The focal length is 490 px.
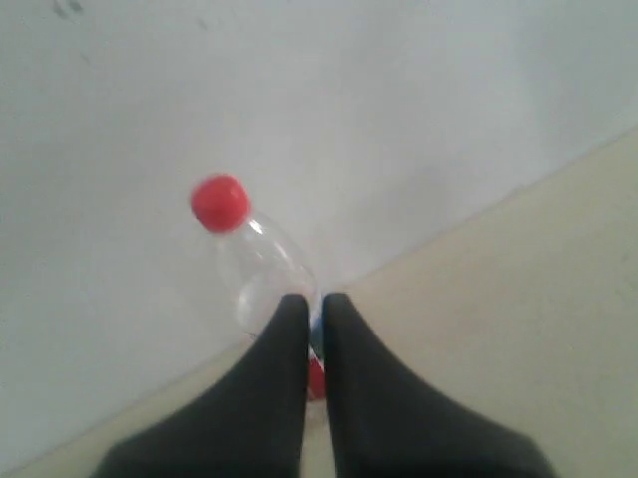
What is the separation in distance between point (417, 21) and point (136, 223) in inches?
11.17

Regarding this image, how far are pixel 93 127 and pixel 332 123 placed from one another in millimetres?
189

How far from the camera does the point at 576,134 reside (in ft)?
1.752

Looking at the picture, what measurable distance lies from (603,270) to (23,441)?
0.564 metres

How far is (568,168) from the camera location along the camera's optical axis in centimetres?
53.5

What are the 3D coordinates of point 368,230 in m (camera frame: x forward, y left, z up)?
(0.504, -0.053, -0.014)

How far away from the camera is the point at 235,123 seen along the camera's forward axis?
1.283 feet

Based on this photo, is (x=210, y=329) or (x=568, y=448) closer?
(x=568, y=448)

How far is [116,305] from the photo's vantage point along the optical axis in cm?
43.9

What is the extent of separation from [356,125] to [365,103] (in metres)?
0.021

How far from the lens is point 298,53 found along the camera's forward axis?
0.382 m

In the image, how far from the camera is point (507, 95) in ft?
1.571

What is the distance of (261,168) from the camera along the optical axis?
0.419 meters

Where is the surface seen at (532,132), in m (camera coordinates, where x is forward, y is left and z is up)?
(0.514, -0.225, 0.087)

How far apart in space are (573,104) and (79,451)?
604 mm

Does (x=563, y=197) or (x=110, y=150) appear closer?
(x=110, y=150)

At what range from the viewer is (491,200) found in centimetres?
53.5

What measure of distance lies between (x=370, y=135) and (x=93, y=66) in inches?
9.11

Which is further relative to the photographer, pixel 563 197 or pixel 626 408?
pixel 563 197

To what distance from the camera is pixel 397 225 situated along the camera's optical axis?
0.514m

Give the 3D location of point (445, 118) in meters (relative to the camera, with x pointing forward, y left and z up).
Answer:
(0.465, -0.121, 0.093)
